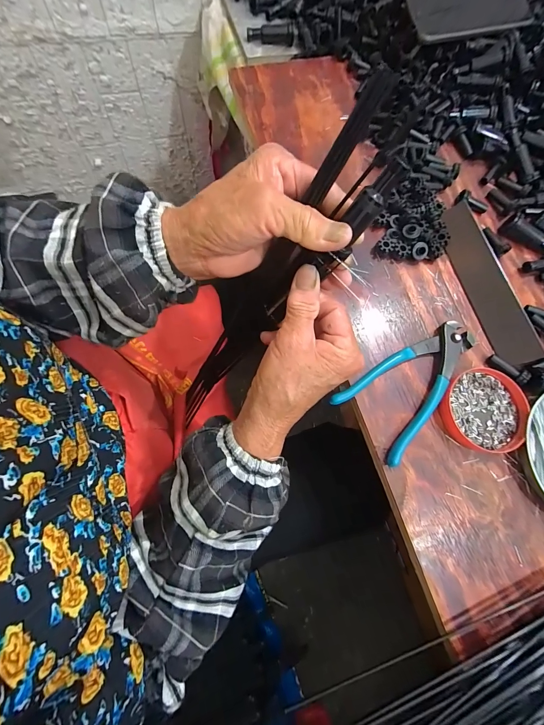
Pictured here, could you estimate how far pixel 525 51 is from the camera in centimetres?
42.2

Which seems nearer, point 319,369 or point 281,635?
point 319,369

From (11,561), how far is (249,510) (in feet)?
0.434

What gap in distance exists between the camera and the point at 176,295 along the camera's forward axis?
0.253m

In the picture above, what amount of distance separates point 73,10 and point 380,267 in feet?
2.098

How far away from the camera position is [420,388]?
31.2 centimetres

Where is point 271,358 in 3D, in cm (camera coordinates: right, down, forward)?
(0.0, -0.3, 21.9)

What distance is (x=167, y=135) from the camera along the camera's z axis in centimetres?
71.5

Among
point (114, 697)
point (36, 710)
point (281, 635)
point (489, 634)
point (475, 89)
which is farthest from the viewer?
point (281, 635)

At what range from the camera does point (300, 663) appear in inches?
34.45

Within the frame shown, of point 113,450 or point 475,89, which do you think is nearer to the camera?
point 113,450

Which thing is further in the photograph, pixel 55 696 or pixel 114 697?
pixel 114 697

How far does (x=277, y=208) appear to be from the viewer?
18.3 cm

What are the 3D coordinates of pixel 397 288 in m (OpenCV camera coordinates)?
(0.139, -0.083, 0.344)

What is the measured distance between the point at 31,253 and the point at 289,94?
0.397m

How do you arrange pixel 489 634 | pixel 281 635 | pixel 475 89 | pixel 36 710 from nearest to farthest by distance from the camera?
pixel 36 710 < pixel 489 634 < pixel 475 89 < pixel 281 635

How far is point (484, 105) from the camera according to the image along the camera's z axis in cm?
42.8

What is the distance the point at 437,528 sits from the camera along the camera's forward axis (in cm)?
27.7

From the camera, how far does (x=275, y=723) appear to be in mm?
737

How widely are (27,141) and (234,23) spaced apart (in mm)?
481

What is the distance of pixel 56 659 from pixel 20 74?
824 millimetres

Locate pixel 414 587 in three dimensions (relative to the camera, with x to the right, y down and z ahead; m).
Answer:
(0.430, 0.679, 0.932)

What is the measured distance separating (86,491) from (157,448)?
127mm
